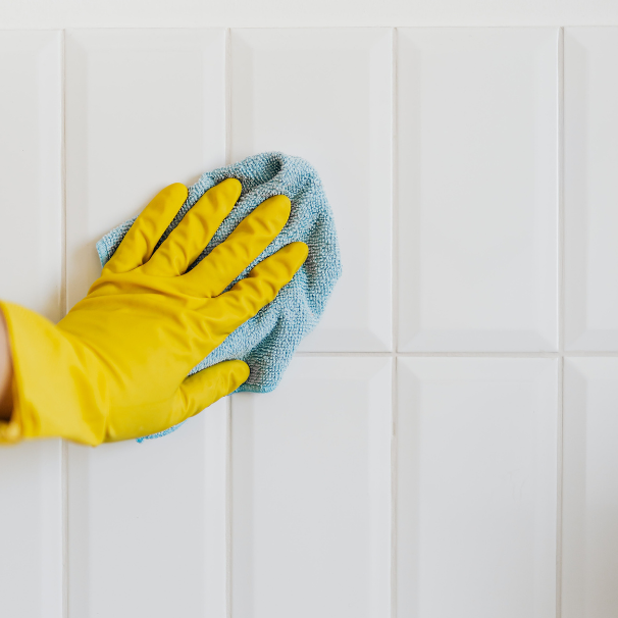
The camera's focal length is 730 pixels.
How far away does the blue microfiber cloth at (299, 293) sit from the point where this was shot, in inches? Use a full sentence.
Judging by eye, the blue microfiber cloth at (299, 293) is 18.1 inches from the camera.
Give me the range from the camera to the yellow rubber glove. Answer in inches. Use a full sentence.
Measured from the camera, the yellow rubber glove is 16.6 inches away.
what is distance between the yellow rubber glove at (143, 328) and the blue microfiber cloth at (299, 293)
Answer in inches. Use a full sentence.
A string stretched from the yellow rubber glove at (143, 328) to the blue microfiber cloth at (299, 293) would measure 4.0 inches.
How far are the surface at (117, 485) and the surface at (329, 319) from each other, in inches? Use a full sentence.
Measured in 3D, the distance from the surface at (117, 485) to the surface at (329, 319) is 7.0 inches.
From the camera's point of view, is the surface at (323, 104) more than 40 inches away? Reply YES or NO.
NO
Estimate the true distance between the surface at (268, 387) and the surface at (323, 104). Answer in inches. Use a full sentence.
The estimated distance from the surface at (323, 104) to the surface at (268, 387) is 7.3 inches.
